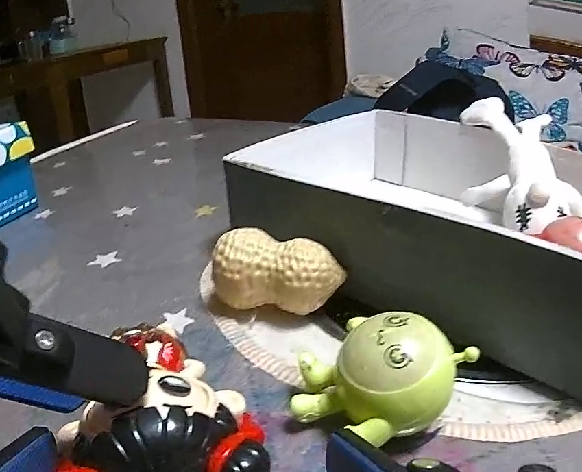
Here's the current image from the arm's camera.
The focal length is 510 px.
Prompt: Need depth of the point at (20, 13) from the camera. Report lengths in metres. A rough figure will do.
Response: The camera is separated from the point at (20, 13) by 2.9 m.

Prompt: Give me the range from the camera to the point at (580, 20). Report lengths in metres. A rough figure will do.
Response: In this image, the depth of the point at (580, 20) is roughly 2.0 m.

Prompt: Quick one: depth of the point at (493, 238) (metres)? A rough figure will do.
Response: The point at (493, 238) sits 0.2 m from the camera.

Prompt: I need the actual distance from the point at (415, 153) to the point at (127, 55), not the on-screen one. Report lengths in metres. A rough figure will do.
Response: The segment joining the point at (415, 153) and the point at (127, 55) has a length of 2.2 m.

